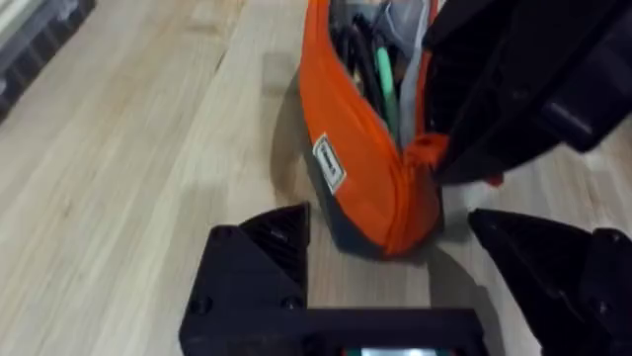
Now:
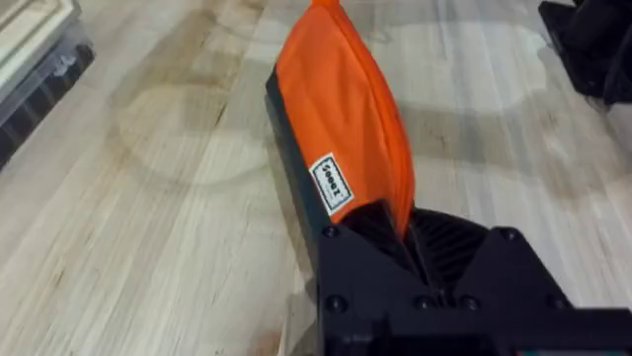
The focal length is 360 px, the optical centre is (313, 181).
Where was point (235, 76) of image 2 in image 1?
[235, 25]
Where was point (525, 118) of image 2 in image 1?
hidden
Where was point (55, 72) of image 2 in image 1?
[58, 17]
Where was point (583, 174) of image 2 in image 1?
hidden
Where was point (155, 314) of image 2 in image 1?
[157, 243]
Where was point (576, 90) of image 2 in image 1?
hidden
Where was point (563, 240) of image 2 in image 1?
[552, 189]
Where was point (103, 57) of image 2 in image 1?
[104, 5]
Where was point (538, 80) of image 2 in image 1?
hidden
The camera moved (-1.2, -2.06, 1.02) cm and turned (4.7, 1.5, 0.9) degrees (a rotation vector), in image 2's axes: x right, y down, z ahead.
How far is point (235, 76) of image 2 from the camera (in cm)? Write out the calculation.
Match in image 1: (235, 25)
Lens distortion: small
Without the rotation = (235, 25) rotated by (-4.7, -1.5, -0.9) degrees = (226, 59)
Shift in y = 59 - 76 = -17 px
Pixels from centre = 59 - 181 = -122 px
Depth = (focal length · move down - pixels from centre · move ahead) / shift = (360 · (-2.06) - (-122) · 1.02) / (-17) = (-741.6 - (-124.44)) / (-17) = -617.16 / (-17) = 36.3 cm
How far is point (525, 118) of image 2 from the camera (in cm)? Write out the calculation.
Match in image 1: hidden, so can't triangulate
Estimated depth ≈ 37.8 cm
